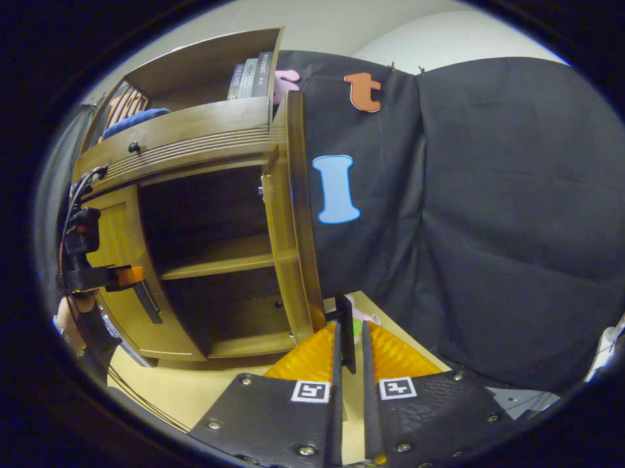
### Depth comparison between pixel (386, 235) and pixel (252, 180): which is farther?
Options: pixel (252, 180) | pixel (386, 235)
pixel (386, 235)

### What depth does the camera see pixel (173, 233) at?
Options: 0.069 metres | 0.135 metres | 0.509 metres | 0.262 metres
0.509 metres

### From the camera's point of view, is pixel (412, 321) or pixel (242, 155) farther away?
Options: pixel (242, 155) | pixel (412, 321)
pixel (412, 321)

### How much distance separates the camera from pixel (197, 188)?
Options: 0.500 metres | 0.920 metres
0.500 metres

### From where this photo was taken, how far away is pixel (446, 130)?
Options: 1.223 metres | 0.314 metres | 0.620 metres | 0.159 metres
0.620 metres

